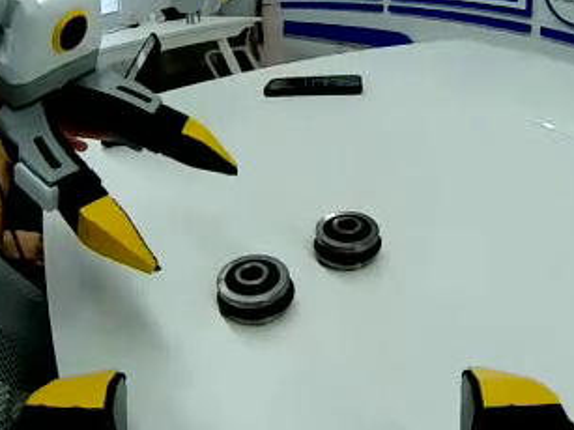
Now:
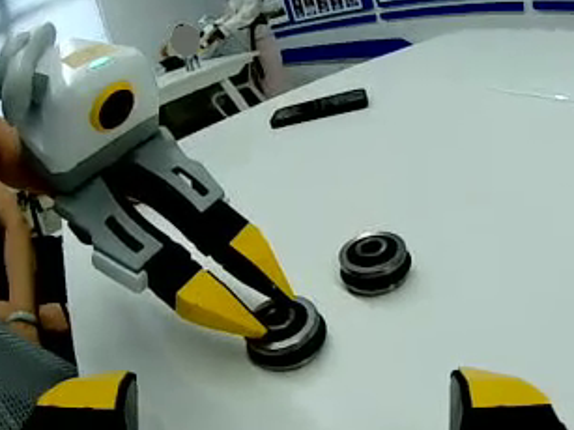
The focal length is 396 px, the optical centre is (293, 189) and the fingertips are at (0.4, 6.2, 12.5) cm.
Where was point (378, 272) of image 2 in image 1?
[350, 248]
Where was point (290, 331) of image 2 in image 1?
[261, 289]
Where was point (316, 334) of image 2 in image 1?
[285, 296]
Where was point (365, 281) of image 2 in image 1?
[336, 254]
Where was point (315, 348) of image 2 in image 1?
[281, 308]
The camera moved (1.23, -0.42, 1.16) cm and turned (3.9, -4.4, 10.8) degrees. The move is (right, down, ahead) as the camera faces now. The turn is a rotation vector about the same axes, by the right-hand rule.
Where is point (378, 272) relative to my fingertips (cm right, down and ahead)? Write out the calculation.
Same point in image 1: (350, 248)
Lens distortion: small
Without the rotation = (350, 248) rotated by (-3.9, 4.4, -10.8) degrees = (395, 262)
Disparity in x = 395 - 378 = 17 px
Pixels from centre = 395 - 293 = 102 px
Depth = (focal length · move right - pixels from centre · move ahead) / disparity = (396 · 1.23 - 102 · 1.16) / 17 = (487.08 - 118.32) / 17 = 368.76 / 17 = 21.7 cm
Right of the camera ≈ 4.8 cm
Down from the camera ≈ 4.7 cm
From the fingertips = (right, down, depth) - fingertips = (4.8, 4.7, 21.7) - (0.4, 6.2, 12.5) = (4.4, -1.5, 9.2) cm
Would closing now pinch that exact spot? no
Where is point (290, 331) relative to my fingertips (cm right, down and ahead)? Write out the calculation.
Same point in image 1: (261, 289)
Lens distortion: small
Without the rotation = (261, 289) rotated by (-3.9, 4.4, -10.8) degrees = (313, 319)
Disparity in x = 313 - 290 = 23 px
Pixels from centre = 313 - 293 = 20 px
Depth = (focal length · move right - pixels from centre · move ahead) / disparity = (396 · 1.23 - 20 · 1.16) / 23 = (487.08 - 23.2) / 23 = 463.88 / 23 = 20.2 cm
Right of the camera ≈ -0.2 cm
Down from the camera ≈ 7.6 cm
From the fingertips = (right, down, depth) - fingertips = (-0.2, 7.6, 20.2) - (0.4, 6.2, 12.5) = (-0.6, 1.4, 7.7) cm
Would closing now pinch that exact spot? no
